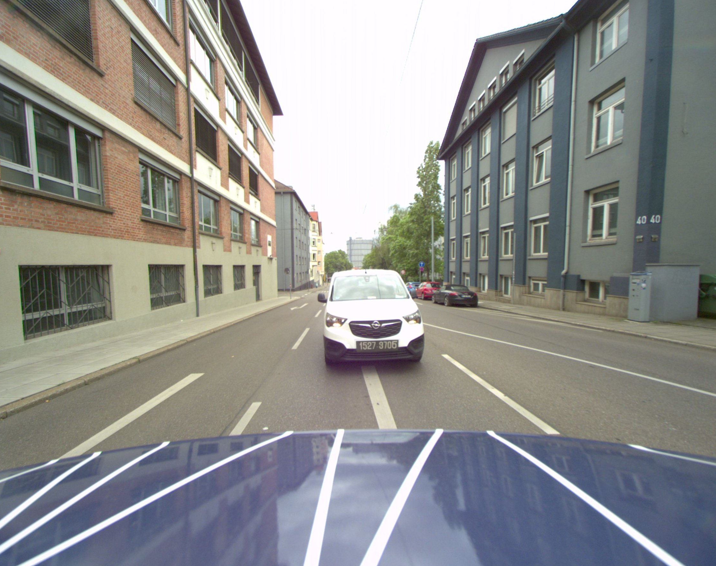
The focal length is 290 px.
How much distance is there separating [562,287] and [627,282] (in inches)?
126

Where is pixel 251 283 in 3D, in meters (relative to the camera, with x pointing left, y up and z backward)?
(7.66, -0.04, -20.43)

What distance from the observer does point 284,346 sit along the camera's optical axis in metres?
7.67

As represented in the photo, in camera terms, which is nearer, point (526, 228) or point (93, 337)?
point (93, 337)

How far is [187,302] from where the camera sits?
38.7 feet

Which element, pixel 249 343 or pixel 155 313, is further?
pixel 155 313

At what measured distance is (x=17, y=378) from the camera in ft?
15.7

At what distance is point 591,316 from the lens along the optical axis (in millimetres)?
12681

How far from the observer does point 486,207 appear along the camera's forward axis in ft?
72.5

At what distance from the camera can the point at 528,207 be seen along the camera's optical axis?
1686 cm

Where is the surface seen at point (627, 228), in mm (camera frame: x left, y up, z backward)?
(-9813, 1971, -11322)

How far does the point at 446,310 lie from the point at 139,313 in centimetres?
1375

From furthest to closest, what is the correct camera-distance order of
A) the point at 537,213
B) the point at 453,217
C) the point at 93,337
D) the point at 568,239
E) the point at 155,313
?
1. the point at 453,217
2. the point at 537,213
3. the point at 568,239
4. the point at 155,313
5. the point at 93,337

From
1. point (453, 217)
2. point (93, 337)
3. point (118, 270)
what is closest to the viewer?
point (93, 337)

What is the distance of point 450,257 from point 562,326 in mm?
18038

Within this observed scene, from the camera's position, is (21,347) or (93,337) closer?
(21,347)

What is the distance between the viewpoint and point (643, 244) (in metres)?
10.6

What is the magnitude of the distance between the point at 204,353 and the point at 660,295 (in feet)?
46.2

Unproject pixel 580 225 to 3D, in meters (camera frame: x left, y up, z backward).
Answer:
(-9.69, 2.54, -13.44)

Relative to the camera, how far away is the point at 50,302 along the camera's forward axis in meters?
6.21

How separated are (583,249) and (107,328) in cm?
1779

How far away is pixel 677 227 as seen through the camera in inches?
416

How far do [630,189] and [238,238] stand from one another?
19.1 metres
